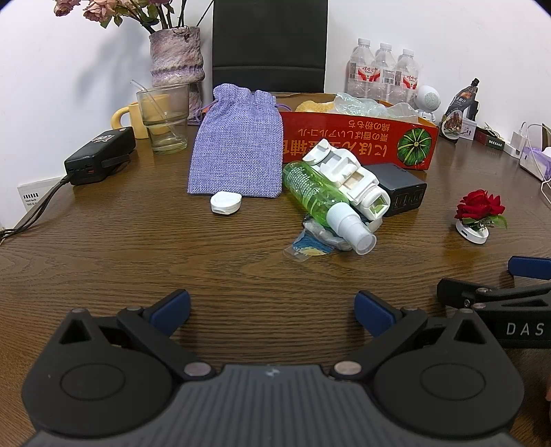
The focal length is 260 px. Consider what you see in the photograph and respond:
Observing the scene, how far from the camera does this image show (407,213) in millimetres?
242

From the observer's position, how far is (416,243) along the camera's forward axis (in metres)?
0.20

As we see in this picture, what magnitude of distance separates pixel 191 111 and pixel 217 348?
0.57 meters

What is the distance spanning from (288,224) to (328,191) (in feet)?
0.15

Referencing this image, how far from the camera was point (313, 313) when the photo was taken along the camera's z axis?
0.493 feet

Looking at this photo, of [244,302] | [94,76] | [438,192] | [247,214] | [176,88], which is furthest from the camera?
[94,76]

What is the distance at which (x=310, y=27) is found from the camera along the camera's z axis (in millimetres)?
425

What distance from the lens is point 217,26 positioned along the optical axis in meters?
0.42

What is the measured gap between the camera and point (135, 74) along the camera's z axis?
55.0cm

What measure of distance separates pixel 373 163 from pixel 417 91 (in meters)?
0.47

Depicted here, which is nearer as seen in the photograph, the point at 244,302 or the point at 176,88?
the point at 244,302

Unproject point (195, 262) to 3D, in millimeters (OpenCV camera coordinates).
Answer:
(-58, 23, 183)

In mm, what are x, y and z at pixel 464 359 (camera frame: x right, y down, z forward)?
(54, 36, 51)

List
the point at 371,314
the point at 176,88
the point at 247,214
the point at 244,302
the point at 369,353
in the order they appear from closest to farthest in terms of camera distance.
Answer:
the point at 369,353 → the point at 371,314 → the point at 244,302 → the point at 247,214 → the point at 176,88

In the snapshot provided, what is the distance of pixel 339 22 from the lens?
48.8cm

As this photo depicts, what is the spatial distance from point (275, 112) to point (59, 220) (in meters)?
0.28

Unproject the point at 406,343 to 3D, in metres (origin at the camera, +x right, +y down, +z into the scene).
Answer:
(0.044, 0.037, 0.071)

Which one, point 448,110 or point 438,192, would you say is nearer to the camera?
point 438,192

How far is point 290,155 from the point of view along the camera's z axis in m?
0.32

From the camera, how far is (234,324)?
0.471 ft

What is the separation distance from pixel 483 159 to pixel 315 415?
26.86 inches

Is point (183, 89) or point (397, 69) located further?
point (397, 69)

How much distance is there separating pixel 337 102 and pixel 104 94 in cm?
68.2
